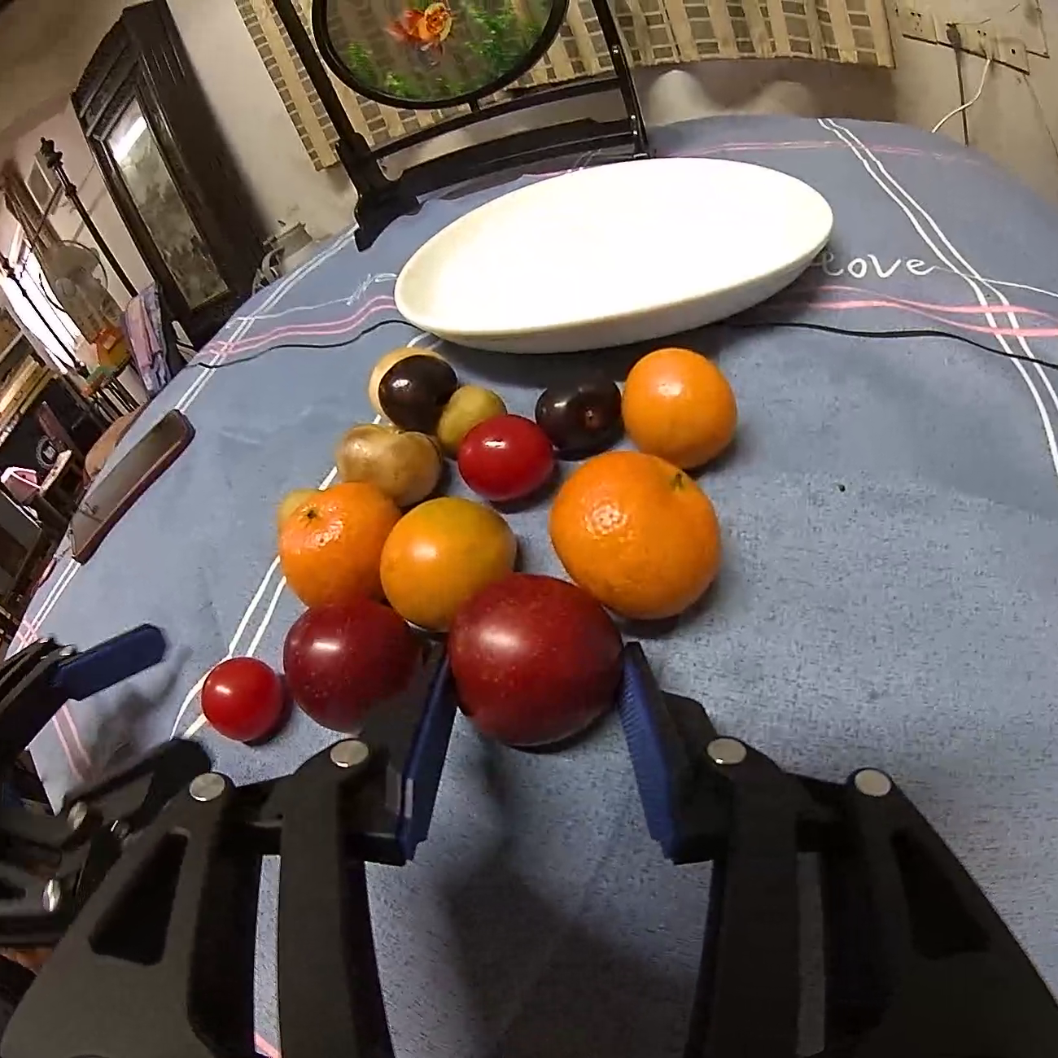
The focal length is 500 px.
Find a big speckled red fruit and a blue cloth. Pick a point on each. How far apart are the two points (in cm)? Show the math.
Big speckled red fruit: at (535, 648), depth ≈ 9.8 cm
Blue cloth: at (951, 596), depth ≈ 10.2 cm
Offset in the image plane ≈ 11.4 cm
Depth offset = 10.2 − 9.8 = 0.4 cm
Total distance = √(offset in the image plane² + depth offset²) = √(11.4² + 0.4²) = 11.4 cm
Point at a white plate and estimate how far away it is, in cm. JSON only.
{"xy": [630, 251], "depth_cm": 26.1}
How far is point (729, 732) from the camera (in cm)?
10.6
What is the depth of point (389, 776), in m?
0.073
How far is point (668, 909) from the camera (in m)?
0.084
